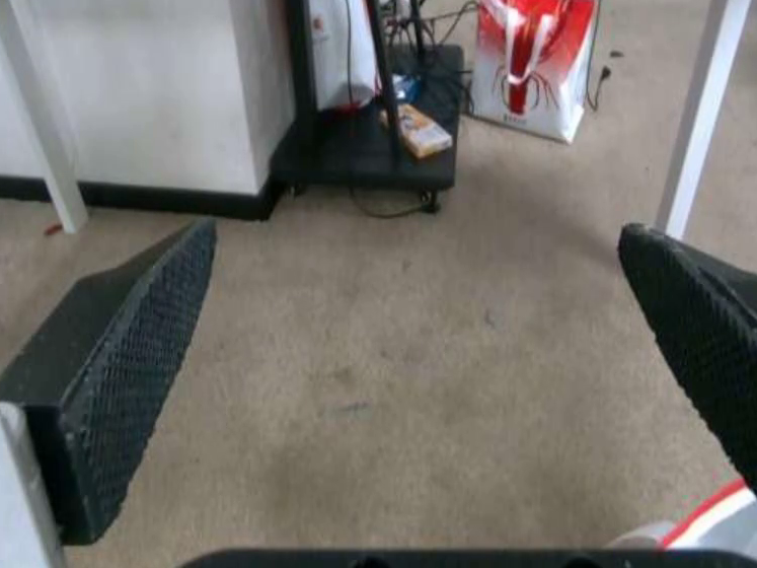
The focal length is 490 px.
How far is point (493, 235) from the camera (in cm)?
100.0
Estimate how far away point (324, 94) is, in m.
1.14
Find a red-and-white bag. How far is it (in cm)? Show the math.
Position in the image: (539, 14)
Endpoints: (477, 44), (589, 61)
Span in the image = √((589 - 477)² + (61 - 44)²) = 113 px
Real span ≈ 27.2 cm
Distance = focal length · real span / span in the image = 490 · 27.2 / 113 = 117.9 cm
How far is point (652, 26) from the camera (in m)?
1.85
